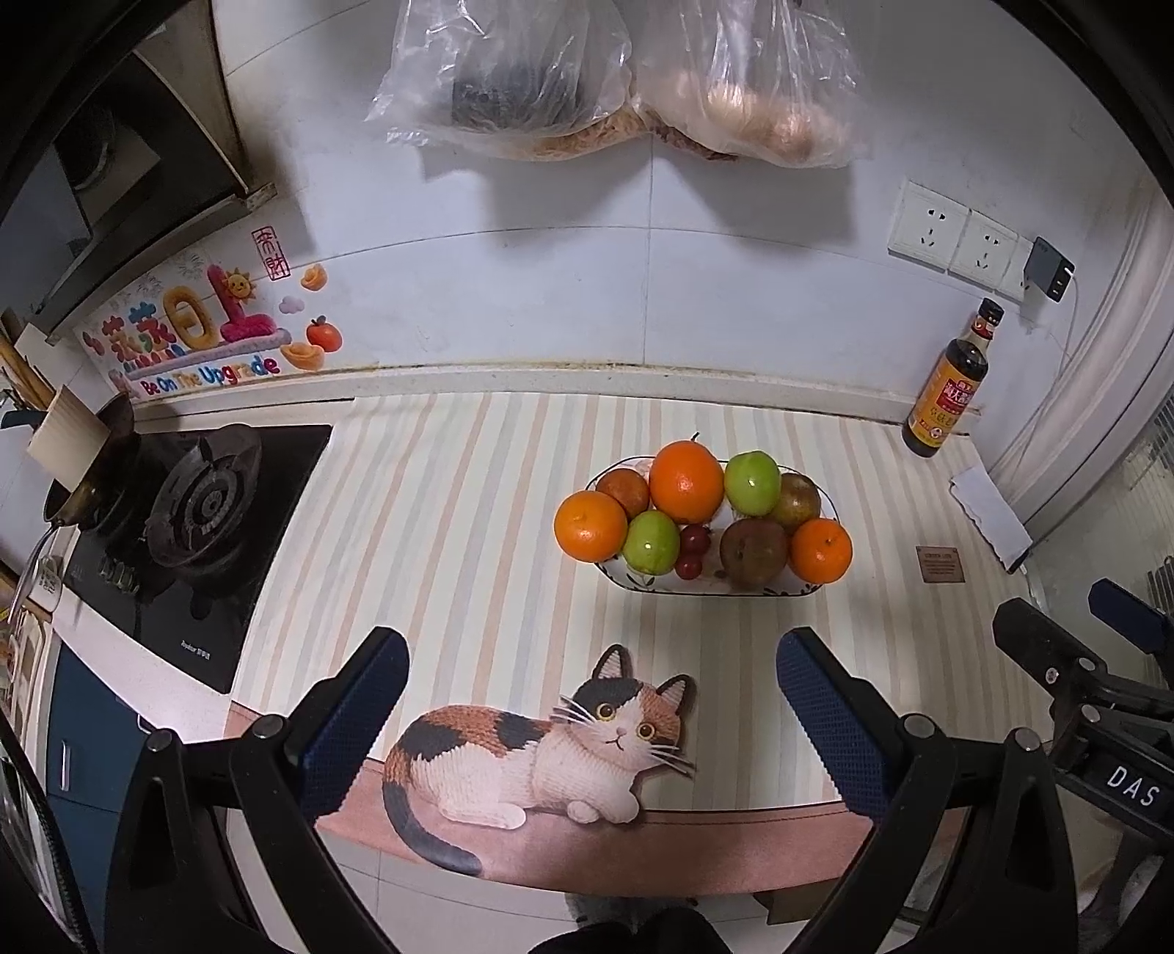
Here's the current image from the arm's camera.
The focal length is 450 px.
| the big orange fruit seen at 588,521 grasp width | 6.4 cm |
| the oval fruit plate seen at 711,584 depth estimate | 41.2 cm |
